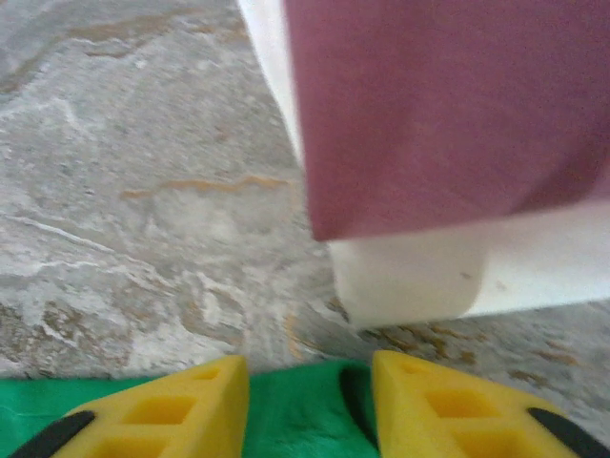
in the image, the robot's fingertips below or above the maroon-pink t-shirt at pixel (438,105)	below
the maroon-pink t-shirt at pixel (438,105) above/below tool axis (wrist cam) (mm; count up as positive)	65
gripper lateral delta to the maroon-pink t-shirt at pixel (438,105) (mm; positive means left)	-19
